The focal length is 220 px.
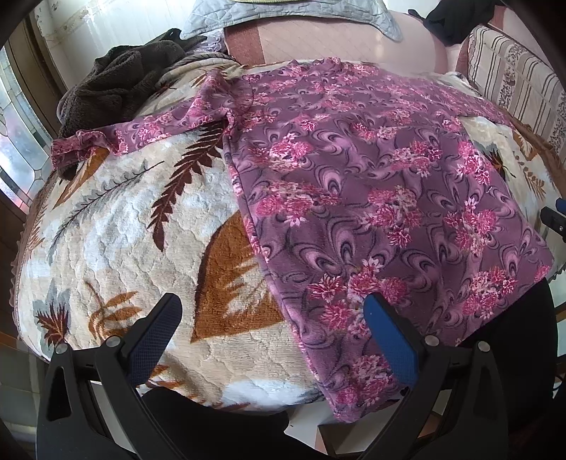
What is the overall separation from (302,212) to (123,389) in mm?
170

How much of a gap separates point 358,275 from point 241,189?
133 millimetres

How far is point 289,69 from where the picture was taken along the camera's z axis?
0.360 meters

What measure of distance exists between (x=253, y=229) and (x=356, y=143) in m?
0.154

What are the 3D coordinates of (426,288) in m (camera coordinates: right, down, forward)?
(0.130, 0.048, 0.147)

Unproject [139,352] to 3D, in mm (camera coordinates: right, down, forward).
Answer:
(-50, 45, 61)

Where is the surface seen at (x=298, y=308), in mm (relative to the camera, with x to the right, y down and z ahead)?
(18, 55, 149)

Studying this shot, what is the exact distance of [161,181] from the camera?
23.3cm

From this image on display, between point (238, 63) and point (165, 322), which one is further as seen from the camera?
point (238, 63)

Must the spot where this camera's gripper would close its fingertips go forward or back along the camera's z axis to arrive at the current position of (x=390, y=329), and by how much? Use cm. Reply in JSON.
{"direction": "back", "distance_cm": 5.4}

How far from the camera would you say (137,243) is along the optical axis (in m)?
0.194

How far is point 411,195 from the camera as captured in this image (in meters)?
0.176

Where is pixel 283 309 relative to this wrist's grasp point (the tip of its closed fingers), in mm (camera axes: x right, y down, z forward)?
(8, 21, 21)

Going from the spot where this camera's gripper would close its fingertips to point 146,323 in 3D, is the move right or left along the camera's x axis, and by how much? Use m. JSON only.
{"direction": "left", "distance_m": 0.053}

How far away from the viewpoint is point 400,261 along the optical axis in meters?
0.156

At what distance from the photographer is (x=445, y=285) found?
146mm

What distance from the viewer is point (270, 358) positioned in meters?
0.142

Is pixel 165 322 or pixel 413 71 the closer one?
pixel 165 322

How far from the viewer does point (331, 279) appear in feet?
0.517

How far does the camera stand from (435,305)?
0.142 m

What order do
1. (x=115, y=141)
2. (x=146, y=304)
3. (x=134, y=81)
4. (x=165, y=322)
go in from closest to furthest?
(x=165, y=322), (x=146, y=304), (x=115, y=141), (x=134, y=81)

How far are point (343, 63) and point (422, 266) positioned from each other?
17.79 inches

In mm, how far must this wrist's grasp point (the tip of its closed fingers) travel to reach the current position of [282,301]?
28

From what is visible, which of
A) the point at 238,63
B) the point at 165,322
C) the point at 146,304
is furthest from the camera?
the point at 238,63

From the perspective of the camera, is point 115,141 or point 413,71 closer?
point 115,141

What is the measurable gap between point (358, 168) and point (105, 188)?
13.38 inches

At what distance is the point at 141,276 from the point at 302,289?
0.482 ft
